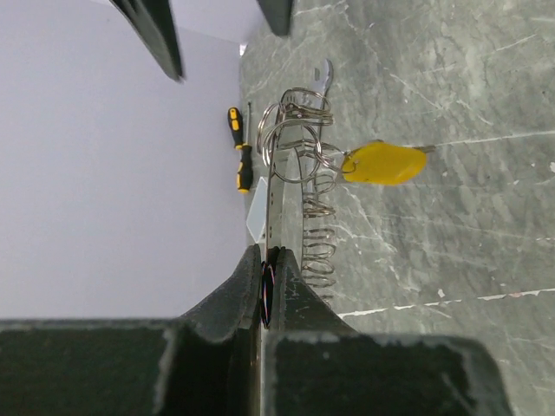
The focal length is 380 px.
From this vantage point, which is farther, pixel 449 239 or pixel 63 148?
pixel 63 148

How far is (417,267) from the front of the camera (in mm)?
367

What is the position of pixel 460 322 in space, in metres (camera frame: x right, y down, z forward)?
(0.160, 0.100, 0.319)

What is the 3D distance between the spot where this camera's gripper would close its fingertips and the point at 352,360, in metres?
0.118

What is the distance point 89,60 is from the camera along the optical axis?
2.394ft

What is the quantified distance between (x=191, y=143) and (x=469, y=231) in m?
0.594

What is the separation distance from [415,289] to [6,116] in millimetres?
688

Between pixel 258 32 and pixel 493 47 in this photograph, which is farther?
pixel 258 32

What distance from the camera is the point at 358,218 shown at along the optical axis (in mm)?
454

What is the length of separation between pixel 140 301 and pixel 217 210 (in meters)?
0.224

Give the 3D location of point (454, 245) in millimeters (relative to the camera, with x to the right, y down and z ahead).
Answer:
(160, 34, 331)

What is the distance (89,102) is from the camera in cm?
70.5

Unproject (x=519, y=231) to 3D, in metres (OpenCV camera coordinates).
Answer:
(0.186, 0.018, 0.281)

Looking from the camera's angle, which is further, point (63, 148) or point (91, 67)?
point (91, 67)

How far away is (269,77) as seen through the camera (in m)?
0.722

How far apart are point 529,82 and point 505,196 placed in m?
0.089

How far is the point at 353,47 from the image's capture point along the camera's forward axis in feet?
1.598

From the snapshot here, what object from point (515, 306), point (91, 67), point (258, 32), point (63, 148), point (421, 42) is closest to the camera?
point (515, 306)

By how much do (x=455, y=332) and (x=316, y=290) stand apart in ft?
0.736

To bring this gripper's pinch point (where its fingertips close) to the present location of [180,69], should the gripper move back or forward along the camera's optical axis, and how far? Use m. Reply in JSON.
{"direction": "forward", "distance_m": 0.055}

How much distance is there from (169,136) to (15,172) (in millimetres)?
267

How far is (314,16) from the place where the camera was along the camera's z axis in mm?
586

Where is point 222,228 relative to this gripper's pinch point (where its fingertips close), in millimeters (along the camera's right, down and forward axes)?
(-108, 22, 603)

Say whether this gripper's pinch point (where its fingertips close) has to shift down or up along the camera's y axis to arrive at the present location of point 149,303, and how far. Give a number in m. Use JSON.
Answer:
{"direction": "down", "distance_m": 0.147}

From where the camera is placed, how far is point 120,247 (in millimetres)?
656

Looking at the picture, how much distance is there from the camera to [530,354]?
26.7cm

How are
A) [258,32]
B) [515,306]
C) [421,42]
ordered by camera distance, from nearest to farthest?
[515,306] < [421,42] < [258,32]
